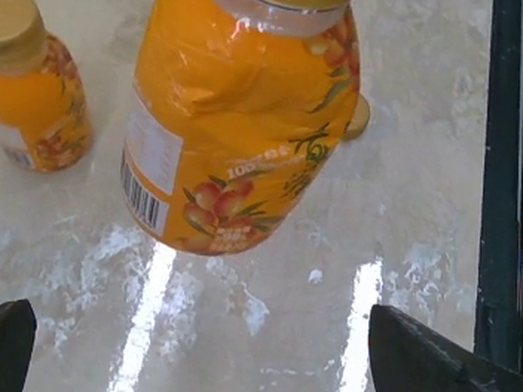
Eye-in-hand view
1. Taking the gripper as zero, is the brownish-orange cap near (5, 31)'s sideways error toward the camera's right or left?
left
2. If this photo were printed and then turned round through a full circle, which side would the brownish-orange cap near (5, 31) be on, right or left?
left
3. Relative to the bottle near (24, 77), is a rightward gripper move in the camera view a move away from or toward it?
away from
